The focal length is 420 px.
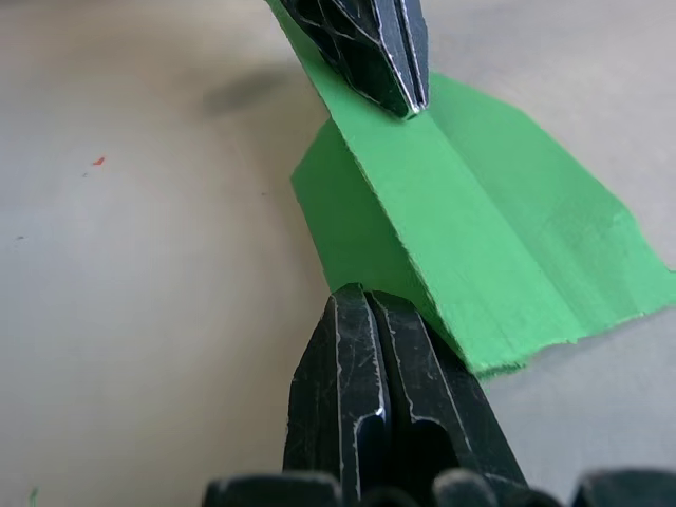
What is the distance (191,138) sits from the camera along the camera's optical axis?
0.136 meters

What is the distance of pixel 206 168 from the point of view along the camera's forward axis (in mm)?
129

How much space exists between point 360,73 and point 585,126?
7.3cm

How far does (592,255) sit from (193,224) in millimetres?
105

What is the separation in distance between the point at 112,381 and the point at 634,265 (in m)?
0.128

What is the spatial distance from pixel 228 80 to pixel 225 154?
0.035 m

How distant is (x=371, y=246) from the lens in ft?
0.327

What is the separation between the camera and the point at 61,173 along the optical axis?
5.18 inches

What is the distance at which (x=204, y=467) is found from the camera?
85 millimetres

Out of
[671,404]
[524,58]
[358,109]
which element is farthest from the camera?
[524,58]

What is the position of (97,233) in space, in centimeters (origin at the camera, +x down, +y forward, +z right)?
(-0.5, 11.9, -7.0)

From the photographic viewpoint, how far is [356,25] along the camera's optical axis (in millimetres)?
100

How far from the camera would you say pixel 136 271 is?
11.2 cm

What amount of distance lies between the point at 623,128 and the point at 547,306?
76mm

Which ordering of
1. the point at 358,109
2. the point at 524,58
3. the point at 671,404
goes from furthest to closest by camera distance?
the point at 524,58 > the point at 358,109 > the point at 671,404

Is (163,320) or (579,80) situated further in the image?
(579,80)

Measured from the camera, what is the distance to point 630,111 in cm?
12.7

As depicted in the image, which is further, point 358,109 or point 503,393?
point 358,109

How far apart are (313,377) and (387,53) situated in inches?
3.07

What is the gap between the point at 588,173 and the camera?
11.5 centimetres

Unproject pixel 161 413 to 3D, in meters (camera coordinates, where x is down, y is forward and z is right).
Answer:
(0.037, 0.092, -0.040)

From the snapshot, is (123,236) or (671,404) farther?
(123,236)

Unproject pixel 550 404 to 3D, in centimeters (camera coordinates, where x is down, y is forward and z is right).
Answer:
(3.2, 8.6, 4.5)
